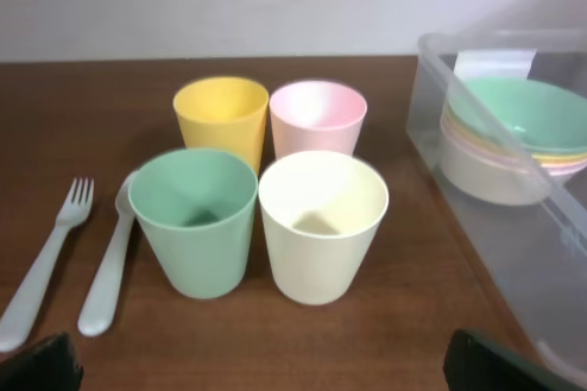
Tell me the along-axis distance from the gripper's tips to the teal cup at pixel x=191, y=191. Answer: 18.7 cm from the fingertips.
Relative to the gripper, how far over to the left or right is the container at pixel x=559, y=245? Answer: 16.1 cm to the right, roughly.
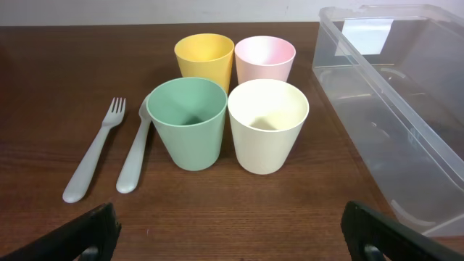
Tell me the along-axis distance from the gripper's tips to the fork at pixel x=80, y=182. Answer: 13.1 cm from the fingertips.
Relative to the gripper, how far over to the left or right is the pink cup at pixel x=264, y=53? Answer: 4.5 cm to the right, roughly.
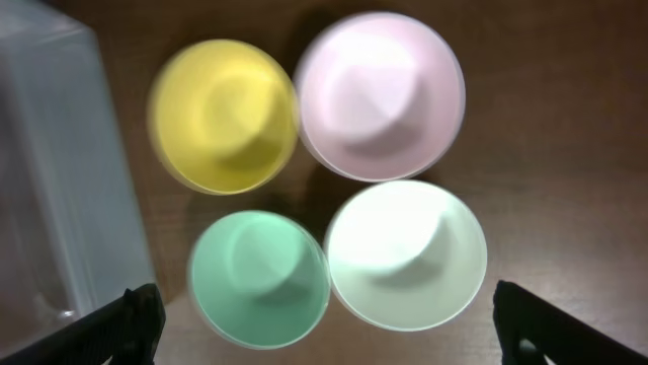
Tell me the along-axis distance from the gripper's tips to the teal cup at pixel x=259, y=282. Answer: 18.5 cm from the fingertips.
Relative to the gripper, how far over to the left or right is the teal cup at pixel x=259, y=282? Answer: 6.3 cm to the left, roughly.
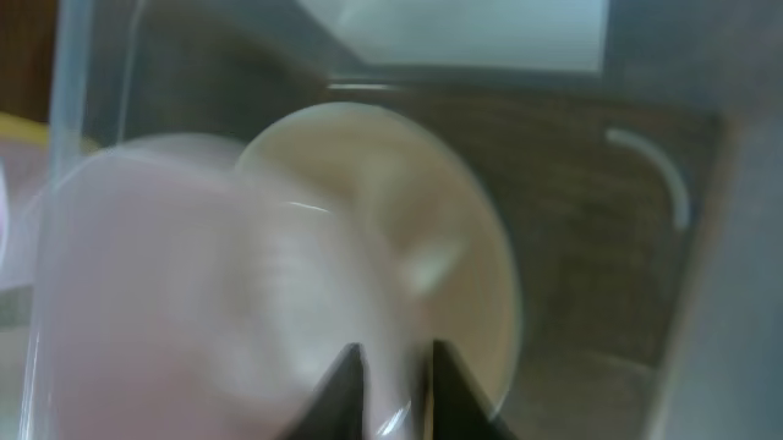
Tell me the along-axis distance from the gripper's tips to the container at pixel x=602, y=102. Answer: 7.2 cm from the fingertips.
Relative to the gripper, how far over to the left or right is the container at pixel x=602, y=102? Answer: 7.5 cm to the right, roughly.
